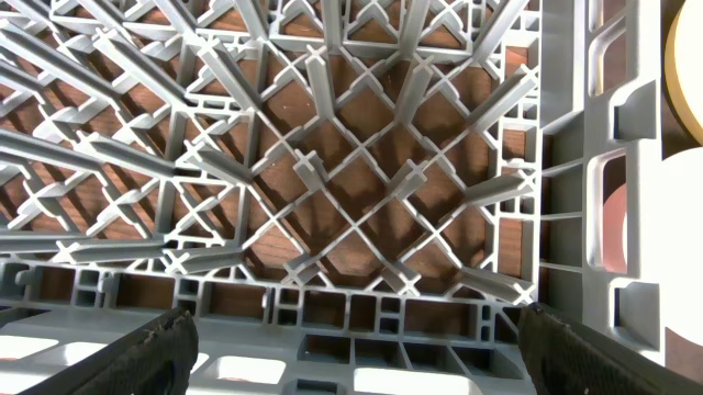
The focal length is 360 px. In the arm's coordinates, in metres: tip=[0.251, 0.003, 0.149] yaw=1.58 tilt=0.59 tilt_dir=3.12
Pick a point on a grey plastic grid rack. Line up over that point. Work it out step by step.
Grey plastic grid rack: at (547, 102)
Spot straight below the gripper: (346, 276)
Gap right in the image ≈ 0.136 m
Gap up in the image ≈ 0.121 m
Image right, in the arm's axes = (cos(yaw), sin(yaw)) = (cos(1.58), sin(1.58)) = (-0.009, 1.000)
Image up, in the arm's axes = (-sin(yaw), cos(yaw)) = (-1.000, -0.009)
Move = gap right × image right + gap up × image up = 0.136 × (-0.009, 1.000) + 0.121 × (-1.000, -0.009) = (-0.122, 0.135) m
New position = tip + move = (0.251, 0.003) + (-0.122, 0.135) = (0.129, 0.138) m
Distance to move = √((-0.122)² + 0.135²) = 0.182 m
Lined up before the move (within 0.02 m)? 0.182 ≥ 0.02, so no
